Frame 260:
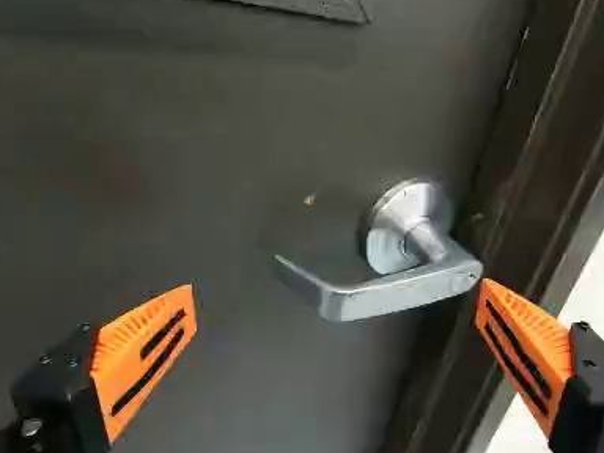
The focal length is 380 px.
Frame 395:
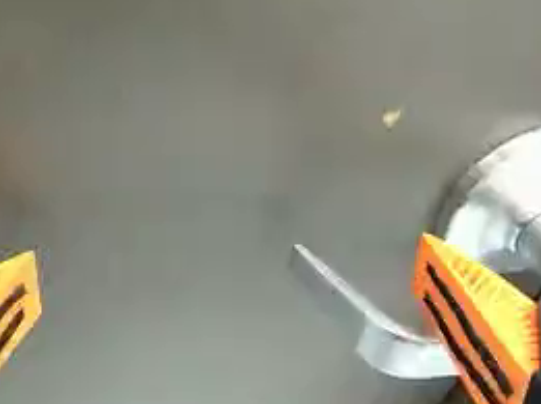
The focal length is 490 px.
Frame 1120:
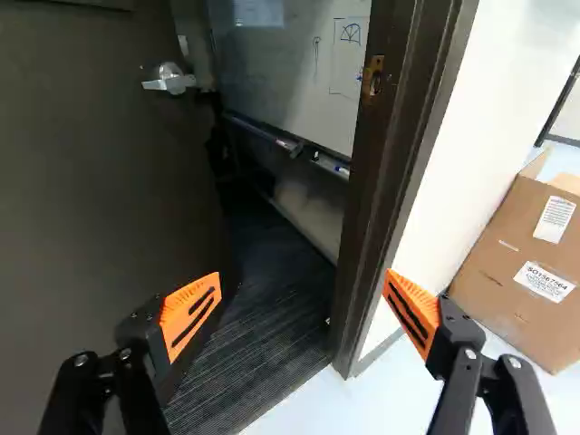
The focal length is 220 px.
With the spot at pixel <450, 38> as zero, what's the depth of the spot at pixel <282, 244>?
51.6 inches.

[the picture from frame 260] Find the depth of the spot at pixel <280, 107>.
8.5 inches.

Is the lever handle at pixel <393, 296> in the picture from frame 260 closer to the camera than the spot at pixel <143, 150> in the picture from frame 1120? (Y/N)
Y.

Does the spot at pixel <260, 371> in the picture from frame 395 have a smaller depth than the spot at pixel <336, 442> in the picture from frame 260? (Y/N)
Y.

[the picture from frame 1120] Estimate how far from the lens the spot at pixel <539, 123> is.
26.8 inches.

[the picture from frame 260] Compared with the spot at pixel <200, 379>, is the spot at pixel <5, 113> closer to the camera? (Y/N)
Y.

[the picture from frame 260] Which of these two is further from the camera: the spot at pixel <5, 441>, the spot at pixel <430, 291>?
The spot at pixel <430, 291>.

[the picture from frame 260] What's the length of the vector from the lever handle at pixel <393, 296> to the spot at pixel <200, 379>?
6.4 inches.

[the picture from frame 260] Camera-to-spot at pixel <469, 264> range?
9.8 inches.

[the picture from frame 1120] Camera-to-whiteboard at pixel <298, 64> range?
37.1 inches.

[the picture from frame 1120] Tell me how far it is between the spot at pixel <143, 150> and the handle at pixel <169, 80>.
7.6 inches.

